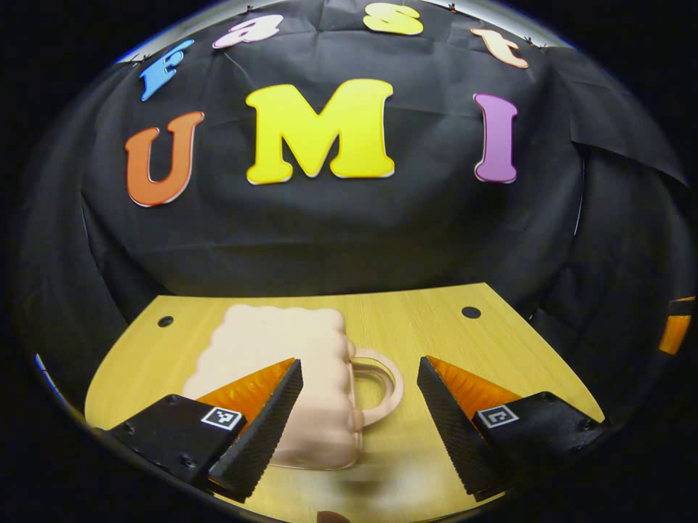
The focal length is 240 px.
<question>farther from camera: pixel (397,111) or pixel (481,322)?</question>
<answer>pixel (481,322)</answer>
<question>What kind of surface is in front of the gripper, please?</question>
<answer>It is a light-coloured wooden tabletop.</answer>
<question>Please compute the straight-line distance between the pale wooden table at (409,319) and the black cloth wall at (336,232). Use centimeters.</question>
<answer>30.4</answer>
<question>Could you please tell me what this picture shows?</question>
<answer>A wide-angle view from a gripper shows its two black and orange fingers in front of a pale pink object with scalloped edges and a loop handle, with colourful letters on a black backdrop behind.</answer>
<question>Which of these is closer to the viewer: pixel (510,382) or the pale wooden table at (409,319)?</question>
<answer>pixel (510,382)</answer>
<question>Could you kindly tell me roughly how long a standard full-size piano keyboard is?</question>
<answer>A standard 88-key piano keyboard is roughly 1.2 metres long, or about 4 feet.</answer>
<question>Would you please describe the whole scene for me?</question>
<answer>Two gripper fingers with black and orange parts reach over a light wooden surface, where a pale pink object with bumpy edges and a looped handle rests. Behind it hangs a black cloth with colourful letters spelling "Fast" above "UMI". The edges of the view are dark and curved, as with a fisheye lens.</answer>
